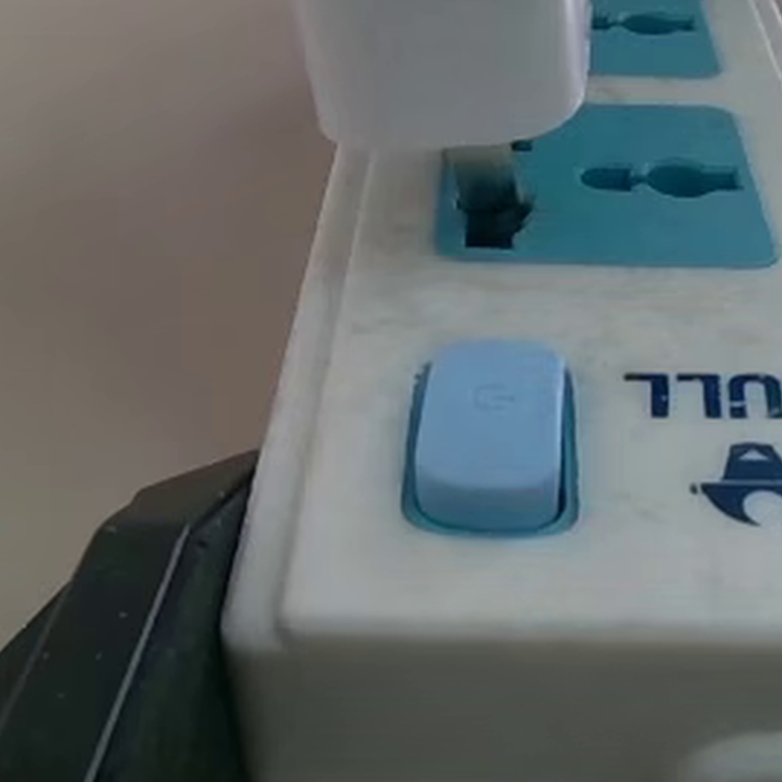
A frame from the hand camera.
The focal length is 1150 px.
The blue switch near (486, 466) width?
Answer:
about 1.1 cm
